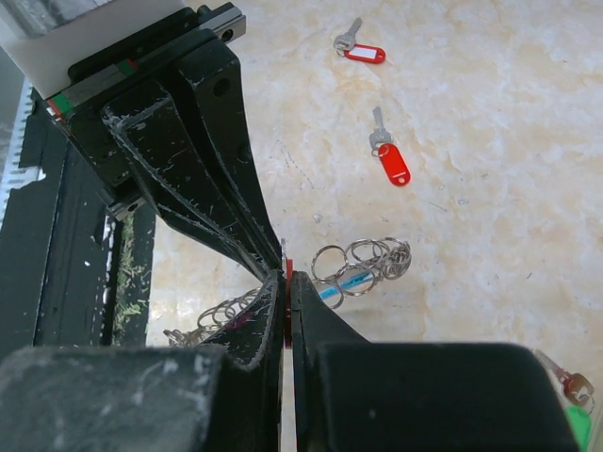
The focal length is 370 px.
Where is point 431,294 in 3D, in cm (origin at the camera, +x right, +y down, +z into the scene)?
(12.0, 6.0, 34.0)

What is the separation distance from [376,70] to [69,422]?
0.446 metres

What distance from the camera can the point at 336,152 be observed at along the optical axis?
38.8cm

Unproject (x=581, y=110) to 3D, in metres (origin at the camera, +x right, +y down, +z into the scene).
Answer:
(0.301, -0.127, 0.391)

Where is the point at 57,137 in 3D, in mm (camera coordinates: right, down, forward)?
(-265, -100, 398)

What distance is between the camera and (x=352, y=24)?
43.8 cm

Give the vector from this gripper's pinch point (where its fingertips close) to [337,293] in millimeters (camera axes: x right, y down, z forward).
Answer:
(38, 40, 195)

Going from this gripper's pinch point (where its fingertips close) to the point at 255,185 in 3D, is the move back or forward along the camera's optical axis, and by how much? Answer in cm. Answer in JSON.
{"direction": "forward", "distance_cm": 2.0}

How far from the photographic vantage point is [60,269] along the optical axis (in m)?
0.357

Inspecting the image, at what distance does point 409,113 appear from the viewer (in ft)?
1.307

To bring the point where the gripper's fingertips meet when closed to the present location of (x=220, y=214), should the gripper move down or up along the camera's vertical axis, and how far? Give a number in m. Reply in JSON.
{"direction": "up", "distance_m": 0.027}

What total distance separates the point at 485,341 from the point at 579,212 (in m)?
0.163

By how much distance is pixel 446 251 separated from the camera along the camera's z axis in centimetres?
35.2

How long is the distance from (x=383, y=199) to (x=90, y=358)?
354 millimetres

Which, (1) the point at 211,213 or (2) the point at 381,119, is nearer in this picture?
(1) the point at 211,213

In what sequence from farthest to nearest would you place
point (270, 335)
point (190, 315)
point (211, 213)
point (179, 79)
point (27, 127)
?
point (27, 127) → point (190, 315) → point (211, 213) → point (179, 79) → point (270, 335)

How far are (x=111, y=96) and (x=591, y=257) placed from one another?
0.410 m

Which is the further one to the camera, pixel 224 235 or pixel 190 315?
pixel 190 315

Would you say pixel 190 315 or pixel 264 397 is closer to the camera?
pixel 264 397

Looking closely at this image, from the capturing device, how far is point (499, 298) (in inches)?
13.27

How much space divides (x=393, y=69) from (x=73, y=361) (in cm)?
44.7

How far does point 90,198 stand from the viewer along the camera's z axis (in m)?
0.380

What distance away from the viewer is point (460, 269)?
346 millimetres

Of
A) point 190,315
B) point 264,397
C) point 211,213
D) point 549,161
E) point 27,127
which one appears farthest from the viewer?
point 27,127

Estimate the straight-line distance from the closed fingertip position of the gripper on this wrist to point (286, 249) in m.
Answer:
0.211

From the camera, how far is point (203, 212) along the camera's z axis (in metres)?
0.157
